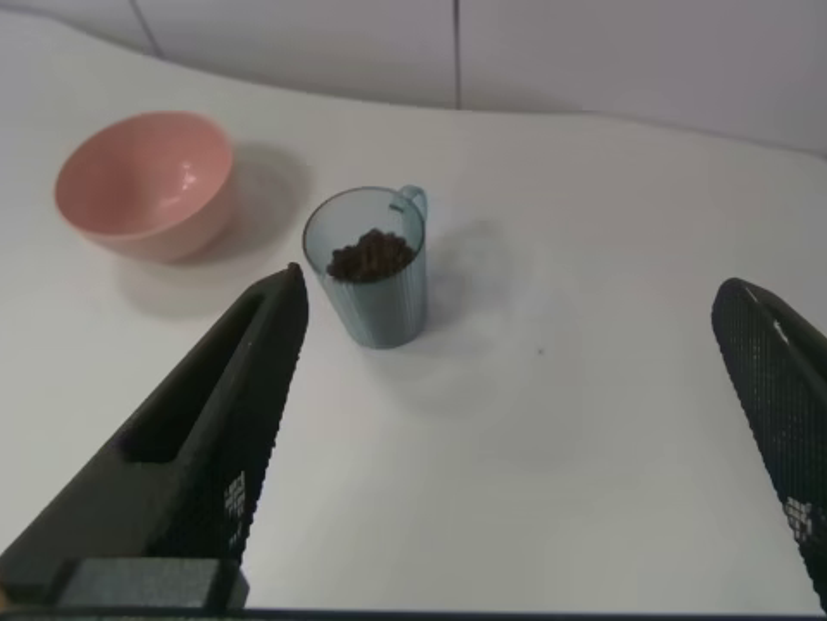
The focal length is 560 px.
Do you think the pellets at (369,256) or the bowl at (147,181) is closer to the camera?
the pellets
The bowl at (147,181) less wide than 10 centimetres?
no
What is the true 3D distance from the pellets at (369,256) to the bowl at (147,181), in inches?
10.3 inches
